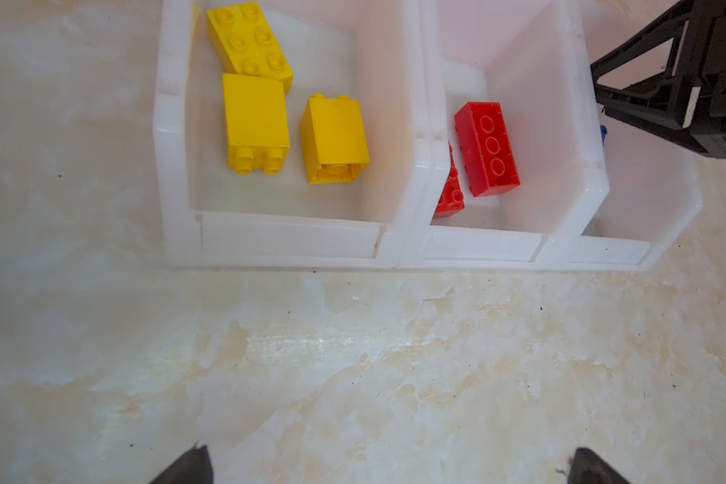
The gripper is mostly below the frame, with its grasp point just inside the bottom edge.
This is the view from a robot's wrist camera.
How much more must the gripper move forward for its fingers to be level with the oblong red brick located at x=486, y=150?
0.218 m
distance left right from fingers to the oblong red brick located at x=486, y=150?
right by 0.076 m
how far is the oblong yellow brick located at x=249, y=38 in front of gripper along the direction its pointing
0.190 m
